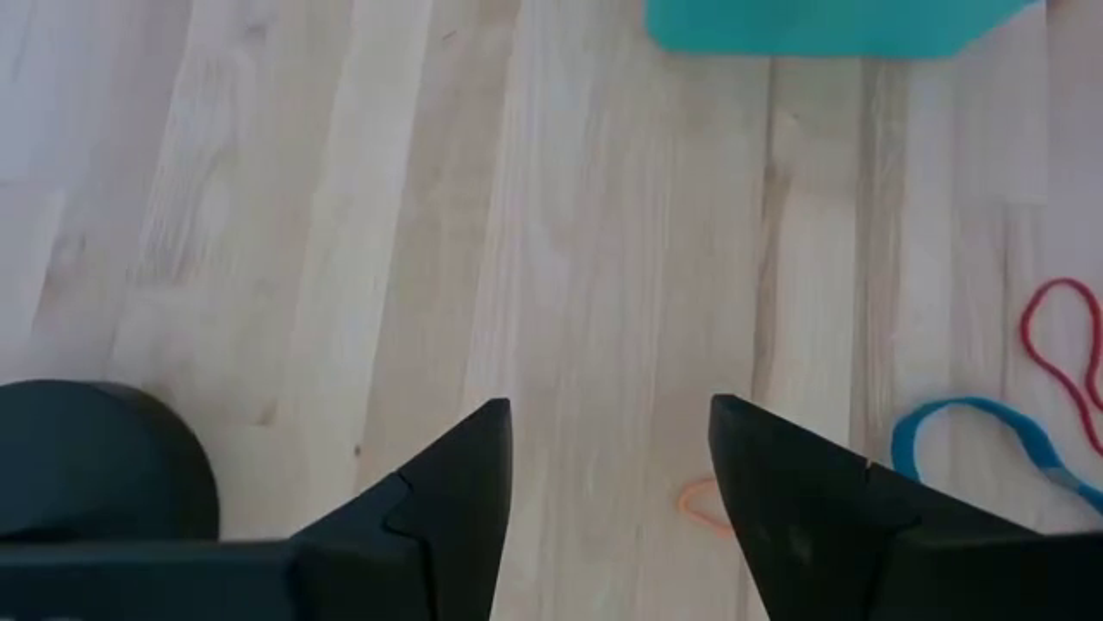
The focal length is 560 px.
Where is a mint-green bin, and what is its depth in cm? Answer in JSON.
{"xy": [893, 28], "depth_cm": 26.5}
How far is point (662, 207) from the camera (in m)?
0.285
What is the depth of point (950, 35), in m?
0.269
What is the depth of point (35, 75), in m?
0.315
